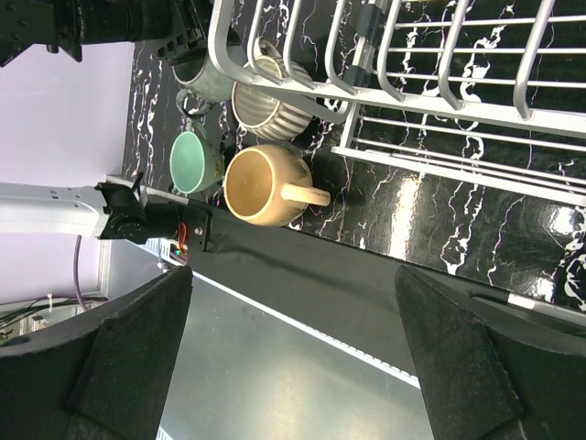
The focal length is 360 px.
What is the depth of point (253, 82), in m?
0.250
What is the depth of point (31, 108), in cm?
70.9
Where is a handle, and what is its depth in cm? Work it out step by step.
Position in the image: (304, 194)
Opposite edges: (281, 190), (330, 198)
Apparent size = √((330 - 281)² + (198 - 190)²) = 50 px
True size ≈ 5.5 cm
Depth = focal length × true size / apparent size = 360 × 5.5 / 50 = 39.6 cm
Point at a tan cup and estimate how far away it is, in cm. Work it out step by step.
Position in the image: (253, 187)
Opposite edges: (228, 204), (307, 166)
Apparent size = √((307 - 228)² + (204 - 166)²) = 88 px
True size ≈ 10.9 cm
Depth = focal length × true size / apparent size = 360 × 10.9 / 88 = 44.6 cm
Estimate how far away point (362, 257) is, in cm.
42.9
